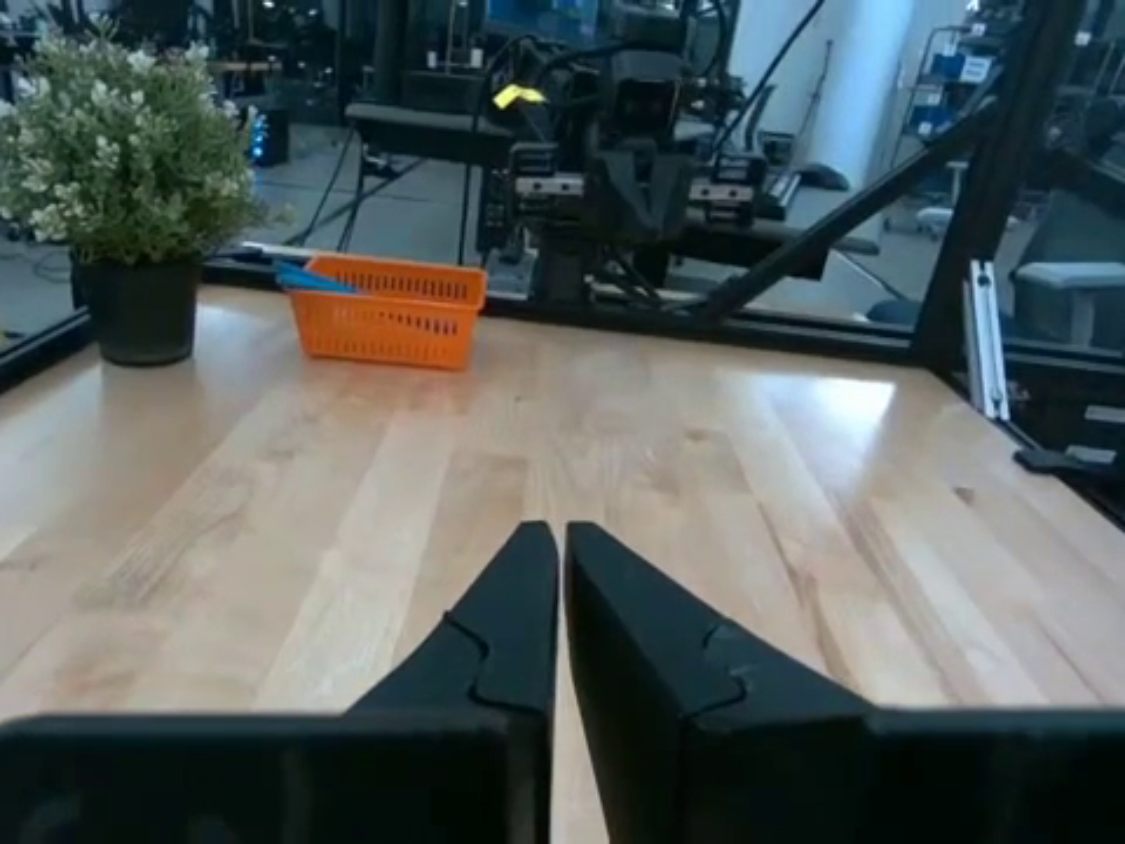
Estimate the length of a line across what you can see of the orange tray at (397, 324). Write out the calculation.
True span ≈ 14.3 cm
Edges: (291, 302), (477, 320)
Span in pixels = sqrt((477 - 291)^2 + (320 - 302)^2) = 187 px
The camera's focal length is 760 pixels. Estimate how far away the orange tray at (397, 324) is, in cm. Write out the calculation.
Distance = focal length * true span / span in pixels = 760 * 14.3 / 187 = 58.1 cm
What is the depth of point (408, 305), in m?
0.576
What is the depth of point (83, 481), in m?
0.415
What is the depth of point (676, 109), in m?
0.535
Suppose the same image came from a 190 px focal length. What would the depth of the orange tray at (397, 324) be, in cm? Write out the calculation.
Distance = focal length * true span / span in pixels = 190 * 14.3 / 187 = 14.5 cm
